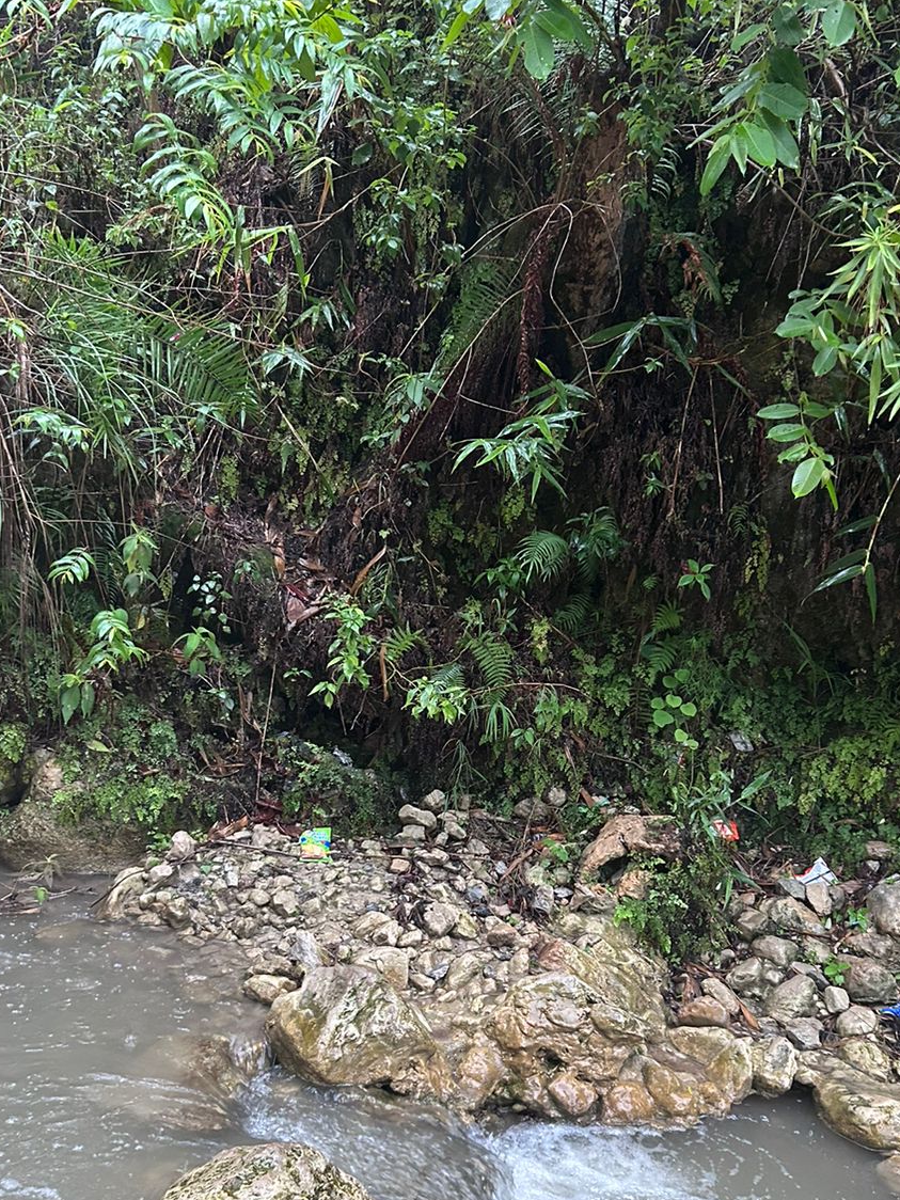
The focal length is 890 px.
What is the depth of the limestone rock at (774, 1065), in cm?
350.6
